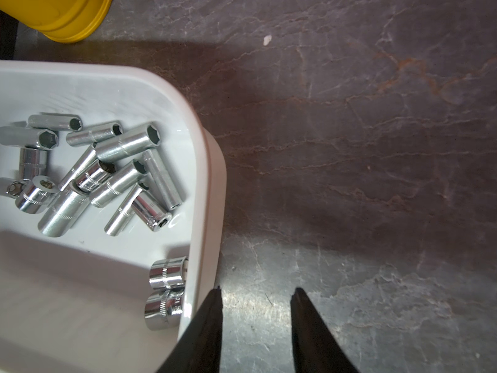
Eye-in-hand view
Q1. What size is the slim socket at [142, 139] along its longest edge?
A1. Roughly 5.2 centimetres.

